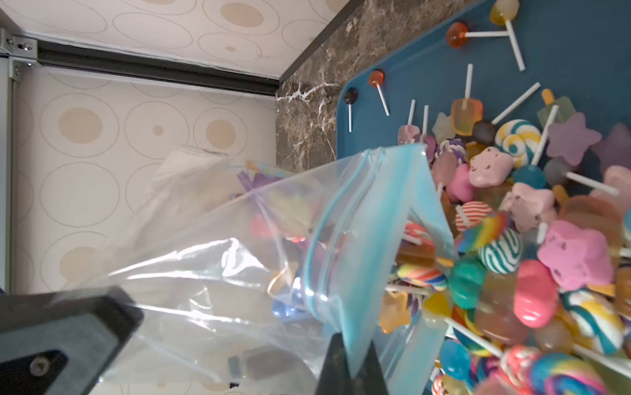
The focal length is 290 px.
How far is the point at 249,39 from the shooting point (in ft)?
1.59

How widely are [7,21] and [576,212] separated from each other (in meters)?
0.71

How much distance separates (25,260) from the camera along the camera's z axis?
531mm

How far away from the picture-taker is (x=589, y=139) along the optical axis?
4.46 inches

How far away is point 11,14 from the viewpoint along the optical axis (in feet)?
1.48

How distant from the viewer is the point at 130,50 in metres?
0.55

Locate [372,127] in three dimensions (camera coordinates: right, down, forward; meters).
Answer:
(0.058, -0.066, 0.286)

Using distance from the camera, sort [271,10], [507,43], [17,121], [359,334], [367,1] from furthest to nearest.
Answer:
[17,121] > [271,10] > [367,1] > [507,43] > [359,334]

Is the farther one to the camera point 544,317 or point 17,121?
point 17,121

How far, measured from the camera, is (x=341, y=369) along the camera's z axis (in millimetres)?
78

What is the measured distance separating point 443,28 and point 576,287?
0.553 ft

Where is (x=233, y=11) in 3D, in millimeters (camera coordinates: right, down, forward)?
(-114, -246, 417)

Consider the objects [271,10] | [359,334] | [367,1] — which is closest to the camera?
[359,334]

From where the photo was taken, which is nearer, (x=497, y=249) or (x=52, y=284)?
(x=497, y=249)

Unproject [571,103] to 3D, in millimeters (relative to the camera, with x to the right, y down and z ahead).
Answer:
(122, -42, 124)

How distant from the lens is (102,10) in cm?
43.3

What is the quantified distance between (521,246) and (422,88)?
0.14m

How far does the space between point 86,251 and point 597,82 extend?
69.6 cm

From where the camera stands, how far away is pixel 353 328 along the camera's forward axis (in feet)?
0.27

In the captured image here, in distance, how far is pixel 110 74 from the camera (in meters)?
0.56

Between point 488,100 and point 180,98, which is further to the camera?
point 180,98

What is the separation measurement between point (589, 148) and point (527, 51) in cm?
6.2

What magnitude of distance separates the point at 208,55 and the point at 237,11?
0.16m
